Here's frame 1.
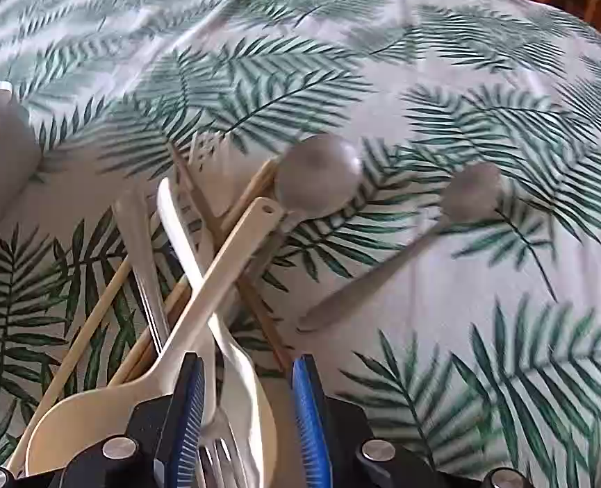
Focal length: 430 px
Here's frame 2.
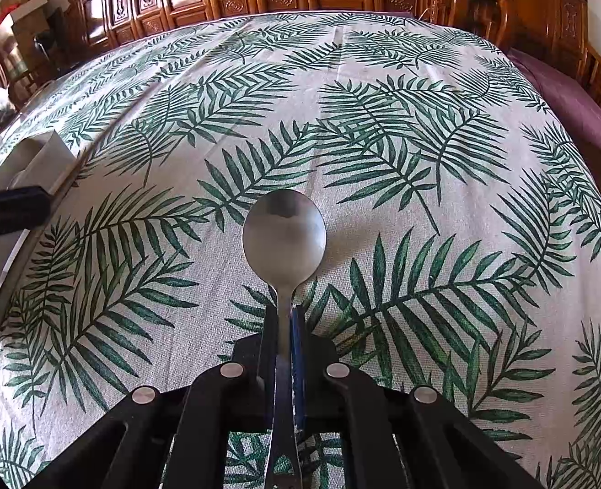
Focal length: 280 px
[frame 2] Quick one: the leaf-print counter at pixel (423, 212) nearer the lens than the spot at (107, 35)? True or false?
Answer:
True.
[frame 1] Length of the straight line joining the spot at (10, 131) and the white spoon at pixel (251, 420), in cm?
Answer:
21.2 cm.
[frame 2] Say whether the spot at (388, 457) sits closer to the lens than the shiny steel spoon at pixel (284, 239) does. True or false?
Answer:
True.
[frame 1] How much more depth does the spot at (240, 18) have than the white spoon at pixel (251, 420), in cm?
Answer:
22.6 cm.
